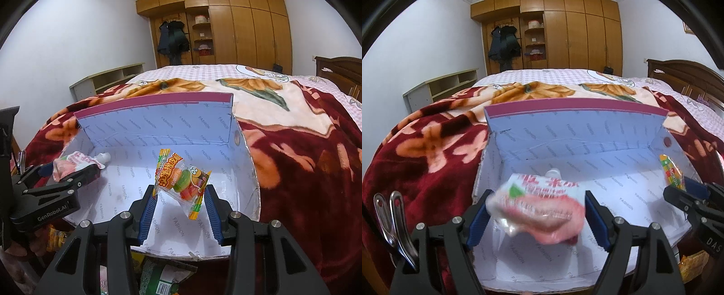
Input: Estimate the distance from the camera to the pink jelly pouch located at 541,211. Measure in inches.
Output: 3.2 inches
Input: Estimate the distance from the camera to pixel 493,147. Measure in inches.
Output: 6.6 inches
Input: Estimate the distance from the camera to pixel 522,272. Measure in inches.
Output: 3.8 inches
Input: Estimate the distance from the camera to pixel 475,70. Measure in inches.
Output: 64.8 inches
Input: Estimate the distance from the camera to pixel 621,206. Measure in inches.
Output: 5.4 inches
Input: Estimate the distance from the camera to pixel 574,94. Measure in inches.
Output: 18.8 inches
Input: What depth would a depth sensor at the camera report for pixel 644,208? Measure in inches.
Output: 5.0 inches
